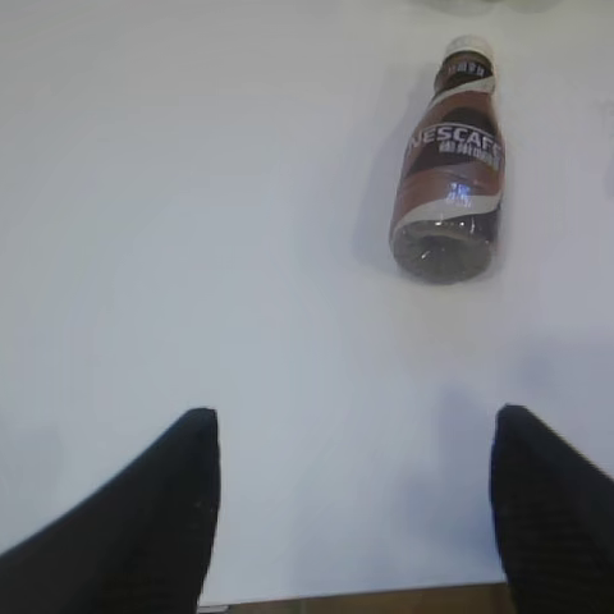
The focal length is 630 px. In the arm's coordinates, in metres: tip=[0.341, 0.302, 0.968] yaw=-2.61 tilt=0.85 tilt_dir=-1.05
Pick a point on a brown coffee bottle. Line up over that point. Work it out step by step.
Brown coffee bottle: at (449, 195)
Going straight down, the gripper lands at: (342, 549)
Offset right in the image ≈ 0.052 m
Offset up in the image ≈ 0.161 m
Image right, in the arm's axes = (cos(yaw), sin(yaw)) = (cos(-2.61), sin(-2.61)) = (-0.862, -0.507)
Image up, in the arm's axes = (-sin(yaw), cos(yaw)) = (0.507, -0.862)
Move = offset right * image right + offset up * image up = 0.052 * (-0.862, -0.507) + 0.161 * (0.507, -0.862) = (0.037, -0.165) m
Goal = tip + move = (0.341, 0.302) + (0.037, -0.165) = (0.378, 0.137) m
Length of the move = sqrt(0.037^2 + (-0.165)^2) = 0.169 m
Lined up before moving (within 0.02 m)? 0.169 >= 0.02, so no
